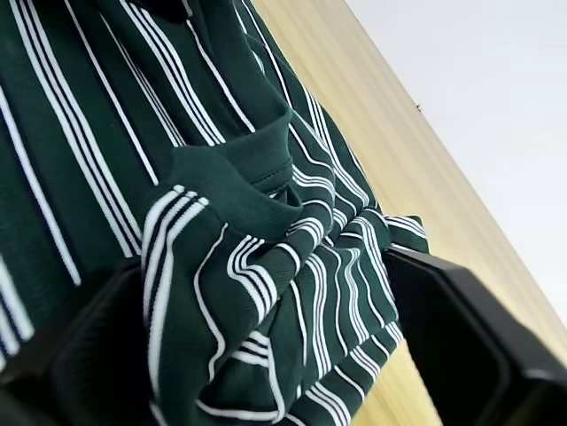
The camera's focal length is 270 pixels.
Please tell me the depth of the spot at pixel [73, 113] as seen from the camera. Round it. 4 inches from the camera.
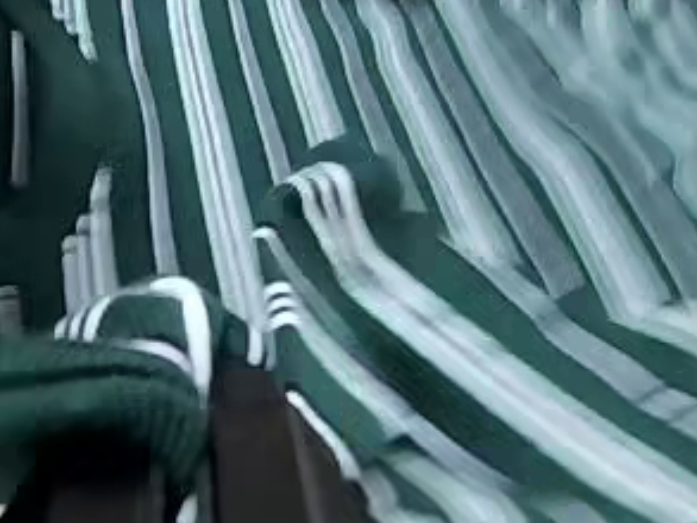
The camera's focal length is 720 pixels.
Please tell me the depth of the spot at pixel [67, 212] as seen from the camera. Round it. 6 inches from the camera.
